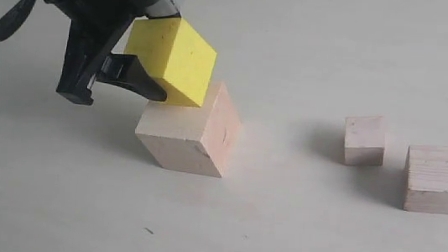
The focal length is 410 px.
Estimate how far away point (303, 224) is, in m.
0.442
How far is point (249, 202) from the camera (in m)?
0.468
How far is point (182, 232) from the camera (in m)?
0.470
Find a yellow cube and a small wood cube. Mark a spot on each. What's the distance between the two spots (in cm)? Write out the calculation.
Yellow cube: at (174, 55), depth ≈ 37.3 cm
Small wood cube: at (436, 169), depth ≈ 38.5 cm
Offset across the image ≈ 26.2 cm
Depth offset = 38.5 - 37.3 = 1.2 cm
Total distance = sqrt(offset across the image^2 + depth offset^2) = sqrt(26.2^2 + 1.2^2) = 26.2 cm
